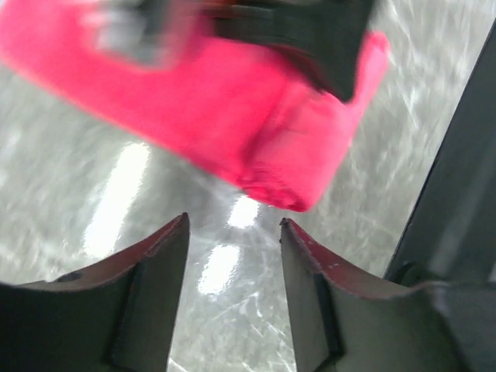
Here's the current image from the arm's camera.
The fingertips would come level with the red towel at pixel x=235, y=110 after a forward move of 0.12 metres.
